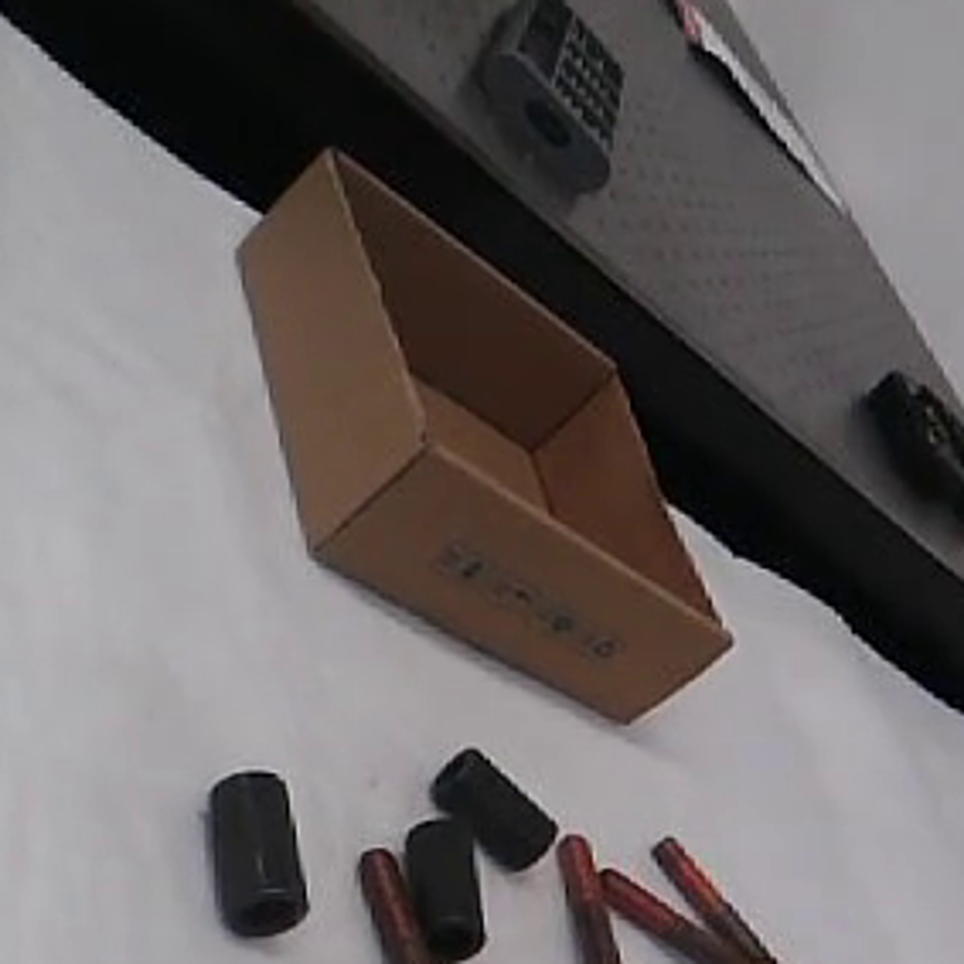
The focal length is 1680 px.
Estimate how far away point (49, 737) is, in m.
0.344
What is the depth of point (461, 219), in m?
0.659
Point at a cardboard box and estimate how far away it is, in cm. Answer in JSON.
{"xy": [533, 437], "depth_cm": 63.7}
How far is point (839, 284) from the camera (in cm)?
111.5
